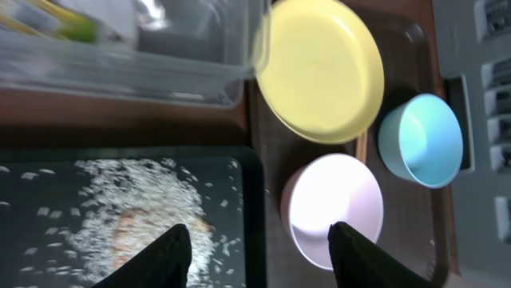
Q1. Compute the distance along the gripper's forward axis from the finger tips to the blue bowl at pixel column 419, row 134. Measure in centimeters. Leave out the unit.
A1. 27.9

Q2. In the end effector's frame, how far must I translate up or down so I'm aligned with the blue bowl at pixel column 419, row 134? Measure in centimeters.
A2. 8.3 down

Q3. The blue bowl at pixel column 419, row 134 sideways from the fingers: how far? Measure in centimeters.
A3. 24.1 to the right

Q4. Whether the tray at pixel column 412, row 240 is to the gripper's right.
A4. Yes.

